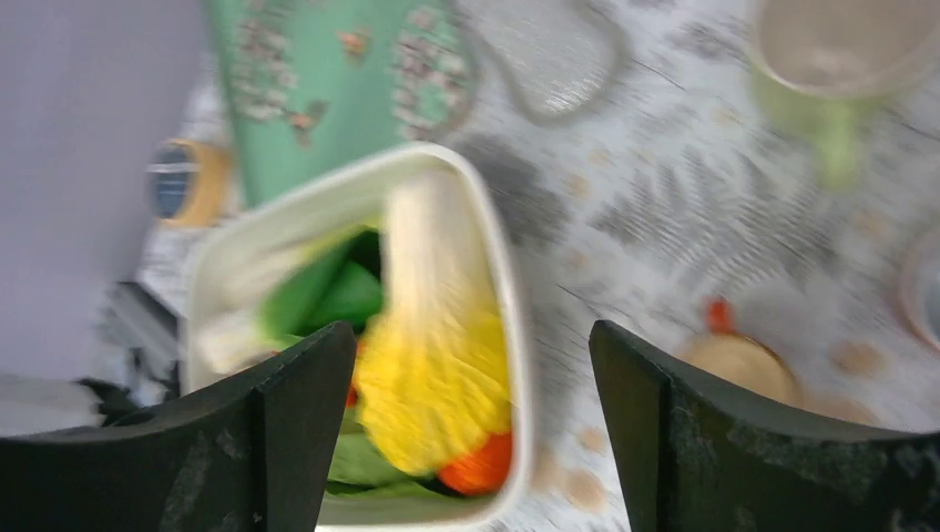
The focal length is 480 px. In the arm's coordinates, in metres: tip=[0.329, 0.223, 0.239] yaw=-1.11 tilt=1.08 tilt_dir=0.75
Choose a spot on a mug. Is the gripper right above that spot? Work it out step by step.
Mug: pixel (840, 50)
Where the gripper would land: (627, 332)
Offset right in the image ≈ 0.142 m
Offset up in the image ≈ 0.173 m
Image right, in the arm's axes = (cos(yaw), sin(yaw)) = (cos(-1.11), sin(-1.11)) = (0.445, -0.896)
Image up, in the arm's axes = (-sin(yaw), cos(yaw)) = (0.896, 0.445)
Move = offset right * image right + offset up * image up = 0.142 * (0.445, -0.896) + 0.173 * (0.896, 0.445) = (0.218, -0.050) m
New position = tip + move = (0.329, 0.223) + (0.218, -0.050) = (0.547, 0.173) m
Distance to move = sqrt(0.218^2 + (-0.050)^2) = 0.224 m
Lined up (within 0.02 m)? 0.224 >= 0.02, so no
